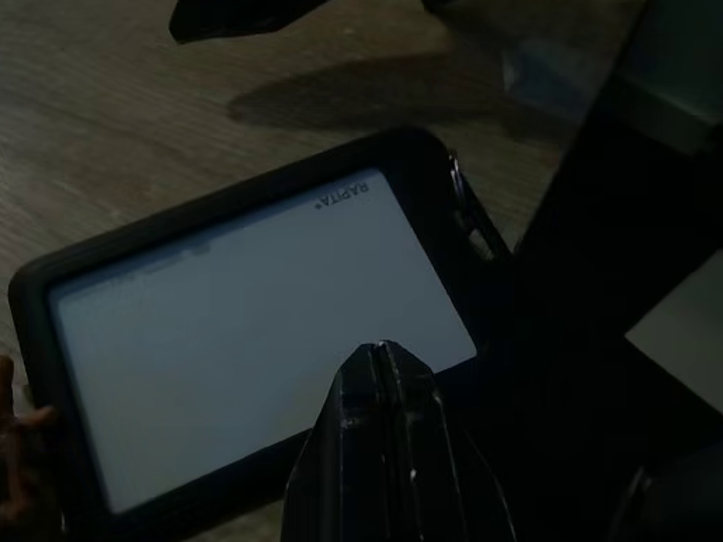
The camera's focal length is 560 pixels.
Input: How far off is pixel [173, 492] from whoever took this picture, in inches? Roughly is fine. Reply in plain English.
Output: The camera is separated from pixel [173, 492] by 4 inches.
Input: From the camera's point of view, is pixel [125, 336] or pixel [361, 79] farther away? Reply in plain English.
Output: Of pixel [361, 79] and pixel [125, 336], the more distant from the viewpoint is pixel [361, 79].
Input: Estimate the distance from the camera to pixel [167, 254]. Use inches. Roughly is fine. Reply in plain English.
Output: The depth of pixel [167, 254] is 6 inches.
Input: is pixel [146, 393] closer than 10 inches to the camera
Write 1 for yes and 0 for no.
Output: 1
Input: Along the viewing direction, how far away is pixel [466, 190], in inches? Roughly is fine. Reply in plain English.
Output: The distance from the camera to pixel [466, 190] is 6 inches.
Input: Checking: how far is pixel [48, 371] from my camera right now, in inches? Roughly is fine. Reply in plain English.
Output: The estimated depth of pixel [48, 371] from the camera is 5 inches.
Input: how far is it pixel [146, 393] to pixel [173, 492]
Use inches. Roughly is fine. Reply in plain English.
Output: Pixel [173, 492] lies at a distance from pixel [146, 393] of about 1 inch.
